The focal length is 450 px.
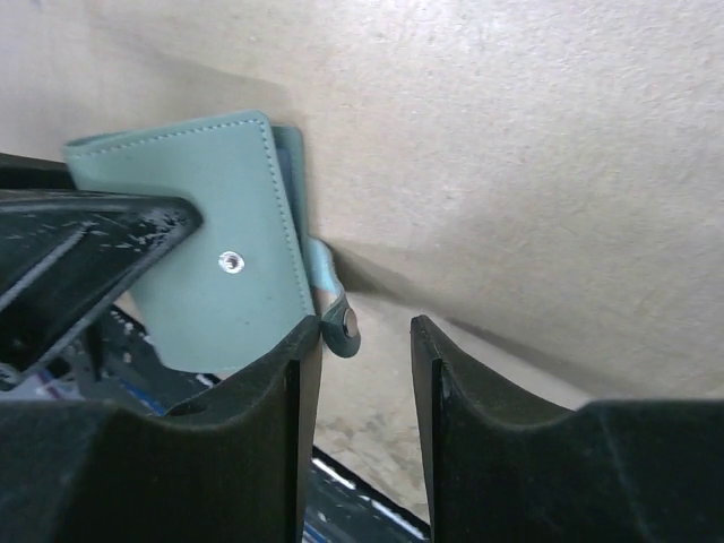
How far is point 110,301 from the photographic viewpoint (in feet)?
0.520

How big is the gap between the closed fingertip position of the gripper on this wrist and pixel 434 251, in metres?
0.034

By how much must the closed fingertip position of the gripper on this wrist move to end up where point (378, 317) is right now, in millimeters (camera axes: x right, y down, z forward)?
(5, 0, 24)

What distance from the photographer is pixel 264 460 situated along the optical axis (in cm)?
6.6

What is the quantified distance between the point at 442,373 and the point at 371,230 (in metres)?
0.077

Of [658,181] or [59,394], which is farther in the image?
[59,394]

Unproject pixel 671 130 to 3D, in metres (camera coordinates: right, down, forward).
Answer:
(0.070, -0.034, 0.102)

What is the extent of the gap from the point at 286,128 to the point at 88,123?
0.462 feet

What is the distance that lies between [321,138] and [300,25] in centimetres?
3.6

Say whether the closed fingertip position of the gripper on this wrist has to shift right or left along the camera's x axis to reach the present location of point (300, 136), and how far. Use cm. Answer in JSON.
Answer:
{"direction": "left", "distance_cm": 2.4}

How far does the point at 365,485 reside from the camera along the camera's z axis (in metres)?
0.222

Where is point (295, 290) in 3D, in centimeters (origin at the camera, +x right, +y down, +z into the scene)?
(-2.9, 0.5, 17.6)

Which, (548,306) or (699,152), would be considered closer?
(699,152)

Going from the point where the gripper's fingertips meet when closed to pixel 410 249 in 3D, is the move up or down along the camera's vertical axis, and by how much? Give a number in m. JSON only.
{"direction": "up", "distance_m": 0.025}

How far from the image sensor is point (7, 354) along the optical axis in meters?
0.144

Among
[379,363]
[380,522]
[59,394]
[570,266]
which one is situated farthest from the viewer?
[59,394]

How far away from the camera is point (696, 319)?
0.114m

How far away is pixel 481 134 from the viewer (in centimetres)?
12.6

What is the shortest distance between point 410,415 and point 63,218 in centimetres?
14.5

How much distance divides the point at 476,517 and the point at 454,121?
0.103m

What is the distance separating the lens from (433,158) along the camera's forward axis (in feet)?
0.447

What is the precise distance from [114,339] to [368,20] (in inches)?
11.22

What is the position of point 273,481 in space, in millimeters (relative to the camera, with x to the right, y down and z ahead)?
(-16, 33, 72)

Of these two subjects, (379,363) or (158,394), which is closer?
(379,363)

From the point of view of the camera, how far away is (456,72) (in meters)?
0.123

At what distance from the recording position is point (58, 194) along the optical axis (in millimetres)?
141

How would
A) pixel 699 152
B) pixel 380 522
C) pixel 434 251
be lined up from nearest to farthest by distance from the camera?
pixel 699 152 < pixel 434 251 < pixel 380 522
